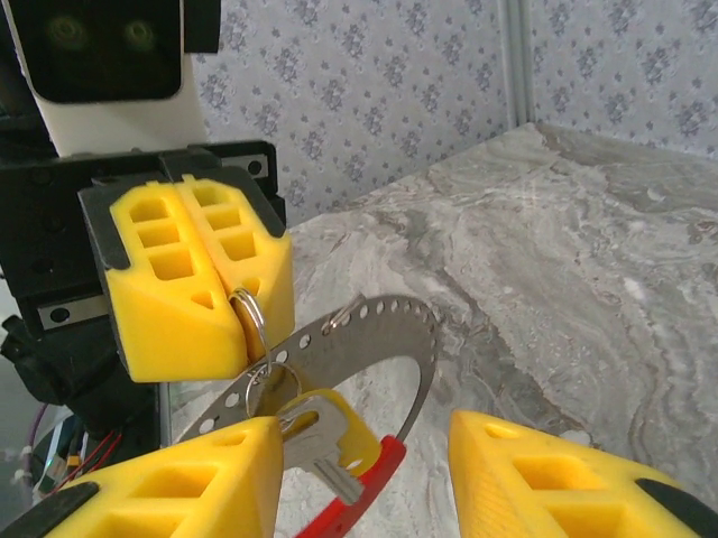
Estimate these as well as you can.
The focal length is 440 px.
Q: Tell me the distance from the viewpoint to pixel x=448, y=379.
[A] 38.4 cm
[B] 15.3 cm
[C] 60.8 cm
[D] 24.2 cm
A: [A]
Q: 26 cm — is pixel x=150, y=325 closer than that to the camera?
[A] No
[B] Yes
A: [B]
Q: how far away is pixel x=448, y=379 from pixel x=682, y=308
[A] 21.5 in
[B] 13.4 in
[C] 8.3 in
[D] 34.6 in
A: [C]
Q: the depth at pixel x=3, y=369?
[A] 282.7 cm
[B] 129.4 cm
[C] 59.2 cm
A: [C]
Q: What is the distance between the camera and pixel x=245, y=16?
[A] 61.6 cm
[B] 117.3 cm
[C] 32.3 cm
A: [A]
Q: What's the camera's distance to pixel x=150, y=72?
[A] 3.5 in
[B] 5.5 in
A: [B]
